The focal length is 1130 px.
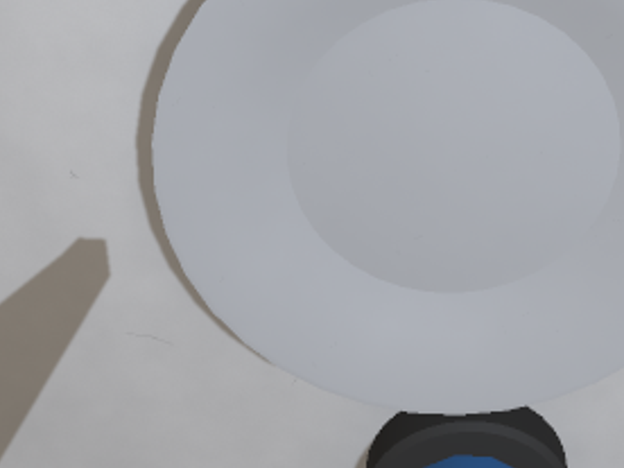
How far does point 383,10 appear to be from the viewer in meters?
0.397

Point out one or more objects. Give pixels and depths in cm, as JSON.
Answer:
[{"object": "plate", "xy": [457, 145], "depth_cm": 42.4}]

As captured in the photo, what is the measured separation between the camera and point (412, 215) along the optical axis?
1.448 feet

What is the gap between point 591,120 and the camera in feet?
1.359

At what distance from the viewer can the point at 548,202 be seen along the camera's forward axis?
434 mm

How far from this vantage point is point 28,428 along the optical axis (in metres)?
0.520
